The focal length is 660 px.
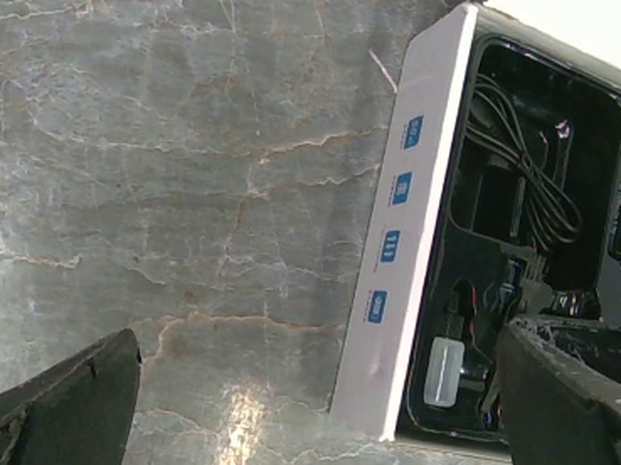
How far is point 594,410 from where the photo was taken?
9.3cm

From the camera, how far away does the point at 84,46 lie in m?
0.302

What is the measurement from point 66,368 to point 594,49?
0.991 feet

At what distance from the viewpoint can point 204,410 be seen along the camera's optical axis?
12.35 inches

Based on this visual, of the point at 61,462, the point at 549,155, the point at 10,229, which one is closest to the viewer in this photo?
the point at 61,462

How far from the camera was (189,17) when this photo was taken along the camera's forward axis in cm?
32.1

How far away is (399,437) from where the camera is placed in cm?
28.6

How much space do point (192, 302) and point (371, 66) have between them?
15.7 cm

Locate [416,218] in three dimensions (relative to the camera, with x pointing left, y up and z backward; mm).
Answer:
(-49, 6, -303)

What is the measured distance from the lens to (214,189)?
1.054 feet

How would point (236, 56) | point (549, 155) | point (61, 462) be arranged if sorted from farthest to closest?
point (549, 155) > point (236, 56) > point (61, 462)

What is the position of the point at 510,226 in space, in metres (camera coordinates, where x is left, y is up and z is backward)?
(-0.105, 0.003, -0.345)

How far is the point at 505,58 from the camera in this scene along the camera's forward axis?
0.334 metres

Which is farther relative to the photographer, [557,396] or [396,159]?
[396,159]

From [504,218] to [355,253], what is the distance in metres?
0.081

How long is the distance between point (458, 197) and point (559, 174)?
6.9cm

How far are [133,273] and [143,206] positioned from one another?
32mm

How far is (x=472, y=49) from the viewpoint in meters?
0.310

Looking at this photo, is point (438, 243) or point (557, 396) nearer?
point (557, 396)

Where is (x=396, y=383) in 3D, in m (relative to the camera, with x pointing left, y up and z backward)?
(-0.037, -0.066, -0.284)

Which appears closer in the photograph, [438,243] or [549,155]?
[438,243]

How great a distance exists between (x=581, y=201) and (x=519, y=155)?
4.8 cm

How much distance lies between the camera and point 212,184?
321mm
